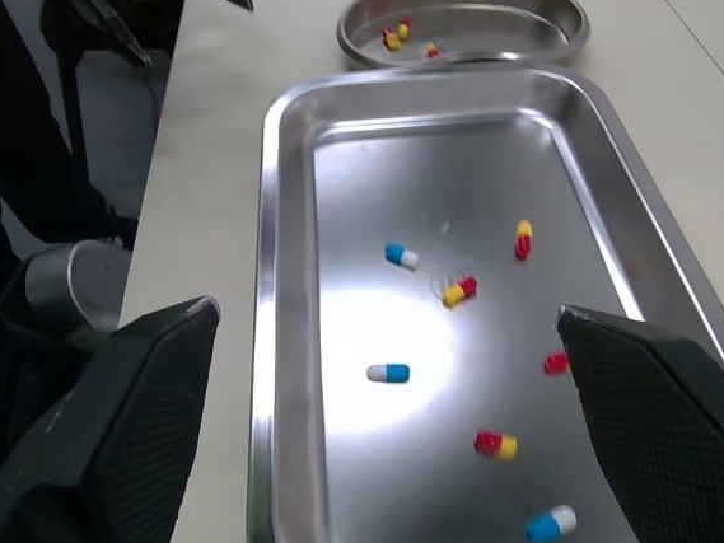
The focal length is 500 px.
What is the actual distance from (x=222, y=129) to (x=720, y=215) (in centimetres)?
31.7

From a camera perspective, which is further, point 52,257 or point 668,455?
point 52,257

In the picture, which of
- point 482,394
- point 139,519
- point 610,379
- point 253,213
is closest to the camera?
point 139,519

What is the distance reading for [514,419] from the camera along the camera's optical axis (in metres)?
0.224

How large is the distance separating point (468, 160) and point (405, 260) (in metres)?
0.087

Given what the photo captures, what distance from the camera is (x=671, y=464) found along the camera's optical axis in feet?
0.223

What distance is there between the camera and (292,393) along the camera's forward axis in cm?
22.0

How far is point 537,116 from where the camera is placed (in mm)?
331

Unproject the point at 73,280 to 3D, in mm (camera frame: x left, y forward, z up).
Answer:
(233, 394, -7)

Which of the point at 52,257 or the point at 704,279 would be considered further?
the point at 52,257

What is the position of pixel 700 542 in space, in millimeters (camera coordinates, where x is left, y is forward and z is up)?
(-43, 63, -35)

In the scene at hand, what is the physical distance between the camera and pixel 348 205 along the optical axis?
29.5 centimetres

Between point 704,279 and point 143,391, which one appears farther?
point 704,279

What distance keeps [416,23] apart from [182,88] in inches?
7.46

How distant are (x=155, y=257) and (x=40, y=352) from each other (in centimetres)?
14.5

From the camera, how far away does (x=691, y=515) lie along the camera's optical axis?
0.064 metres

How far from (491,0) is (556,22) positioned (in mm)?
54

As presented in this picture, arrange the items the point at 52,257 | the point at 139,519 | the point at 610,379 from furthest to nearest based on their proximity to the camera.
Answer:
the point at 52,257, the point at 610,379, the point at 139,519

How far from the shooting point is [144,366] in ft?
0.219

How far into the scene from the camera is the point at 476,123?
0.333 m

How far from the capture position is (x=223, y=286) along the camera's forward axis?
268 mm

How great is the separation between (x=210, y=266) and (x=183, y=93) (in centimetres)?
16.1

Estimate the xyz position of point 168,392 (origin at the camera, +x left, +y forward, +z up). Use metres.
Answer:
(0.029, 0.073, -0.018)
